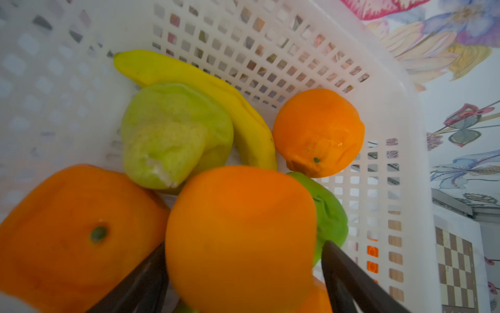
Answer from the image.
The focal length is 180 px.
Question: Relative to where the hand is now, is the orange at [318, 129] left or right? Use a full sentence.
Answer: The lateral correction needed for the orange at [318, 129] is to the right.

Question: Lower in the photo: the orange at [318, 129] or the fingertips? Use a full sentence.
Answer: The fingertips are lower in the photo.

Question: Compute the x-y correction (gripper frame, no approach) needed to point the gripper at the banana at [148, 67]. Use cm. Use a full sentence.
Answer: It's 6.8 centimeters left and 8.2 centimeters up in the gripper's frame.

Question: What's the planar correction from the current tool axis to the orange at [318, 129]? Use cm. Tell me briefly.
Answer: Shift 5.6 centimeters right and 4.2 centimeters up.

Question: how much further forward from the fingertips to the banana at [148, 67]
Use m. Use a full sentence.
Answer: The remaining forward travel before the fingers are even with the banana at [148, 67] is 0.074 meters.

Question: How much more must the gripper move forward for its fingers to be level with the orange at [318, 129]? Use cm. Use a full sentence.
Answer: The forward distance from the fingertips along the gripper's axis to the orange at [318, 129] is 6.5 centimeters.

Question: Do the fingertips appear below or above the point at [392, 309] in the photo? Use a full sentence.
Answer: The fingertips appear above the point at [392, 309] in the photo.

